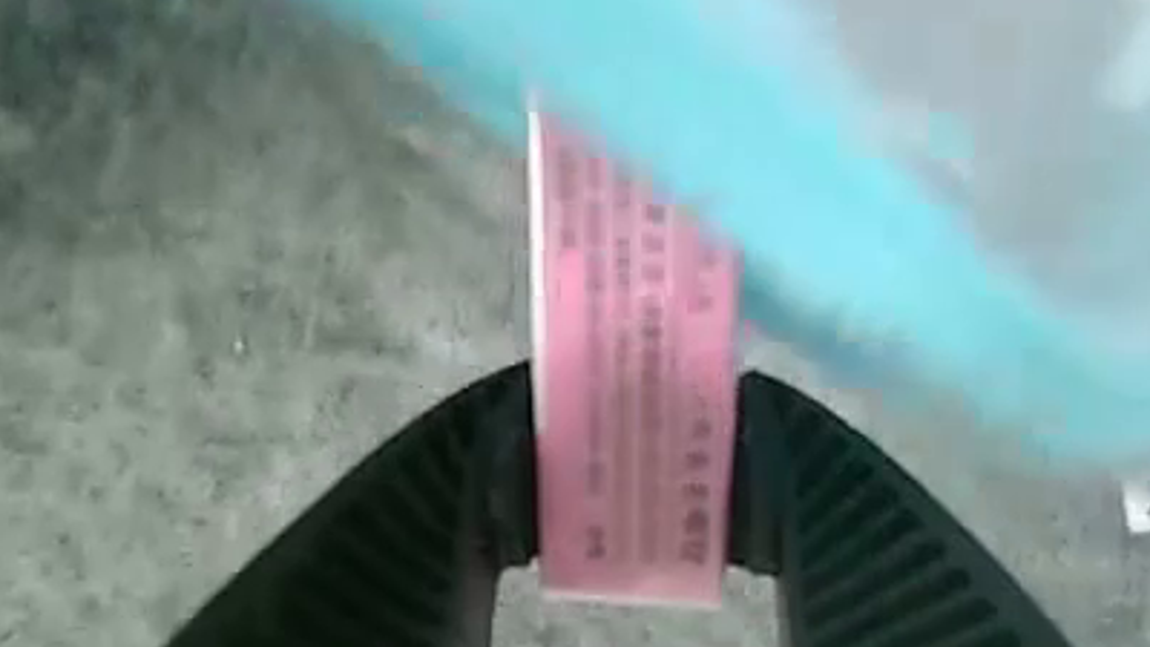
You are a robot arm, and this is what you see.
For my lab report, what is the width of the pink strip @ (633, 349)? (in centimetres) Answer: 1.9 centimetres wide.
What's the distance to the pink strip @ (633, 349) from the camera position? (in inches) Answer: 4.6 inches, roughly.
